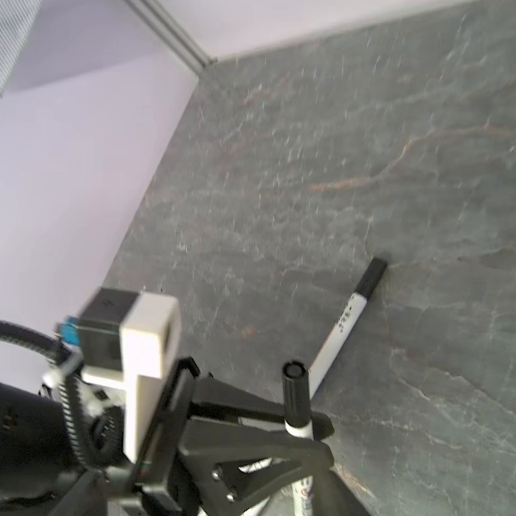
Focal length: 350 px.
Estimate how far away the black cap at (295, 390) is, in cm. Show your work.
True size: about 3.6 cm
Edges: (294, 360), (298, 427)
Size in pixels = sqrt((298 - 294)^2 + (427 - 360)^2) = 67 px
Depth = focal length * true size / size in pixels = 350 * 3.6 / 67 = 18.8 cm
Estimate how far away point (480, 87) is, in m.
0.297
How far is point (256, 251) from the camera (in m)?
0.427
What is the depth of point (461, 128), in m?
0.298
